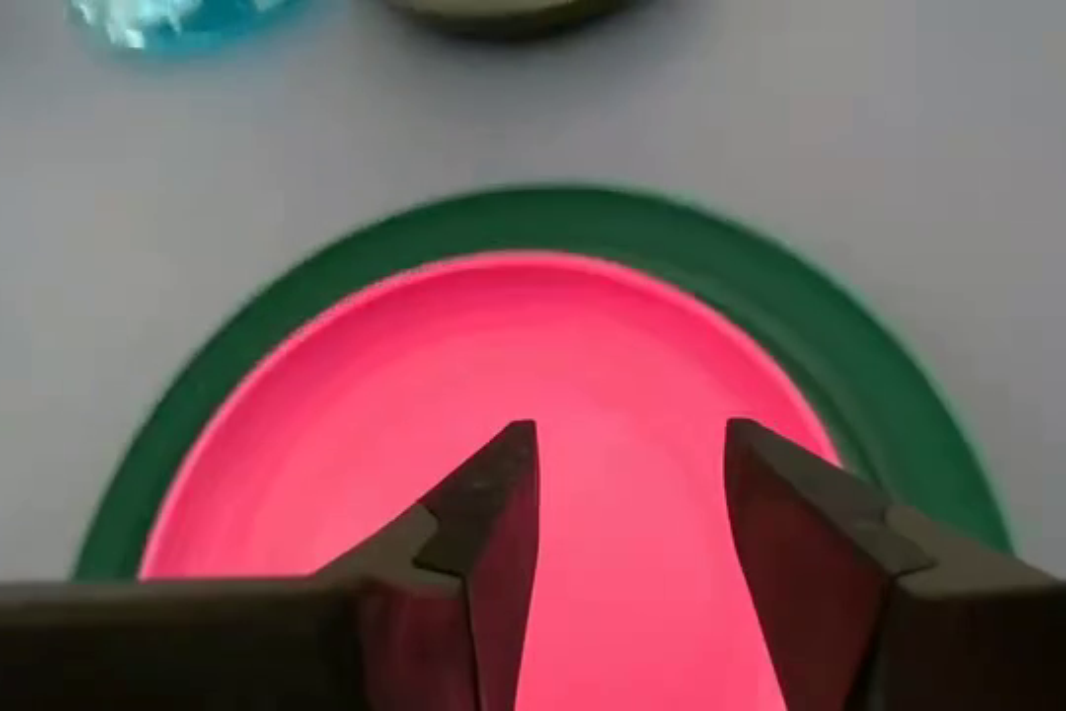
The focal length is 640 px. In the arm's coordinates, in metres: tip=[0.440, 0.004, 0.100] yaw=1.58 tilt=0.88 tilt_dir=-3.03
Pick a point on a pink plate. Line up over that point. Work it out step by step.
Pink plate: pixel (431, 376)
Where the gripper would land: (639, 572)
Error right in the image: about -0.065 m
Error up in the image: about 0.061 m
Image right, in the arm's axes = (cos(yaw), sin(yaw)) = (cos(1.58), sin(1.58)) = (-0.009, 1.000)
Image up, in the arm's axes = (-sin(yaw), cos(yaw)) = (-1.000, -0.009)
Move = error right * image right + error up * image up = -0.065 * (-0.009, 1.000) + 0.061 * (-1.000, -0.009) = (-0.060, -0.066) m
Goal = tip + move = (0.440, 0.004) + (-0.060, -0.066) = (0.380, -0.062) m
Distance to move = sqrt((-0.060)^2 + (-0.066)^2) = 0.089 m
Lined up before moving (within 0.02 m)? 0.089 >= 0.02, so no
